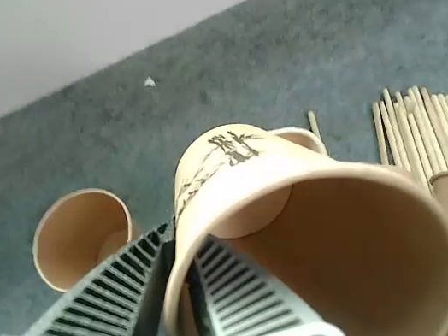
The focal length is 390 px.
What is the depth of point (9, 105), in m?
0.459
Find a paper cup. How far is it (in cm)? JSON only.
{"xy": [88, 223], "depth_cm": 33.5}
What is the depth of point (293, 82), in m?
0.408
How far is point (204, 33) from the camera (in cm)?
45.7
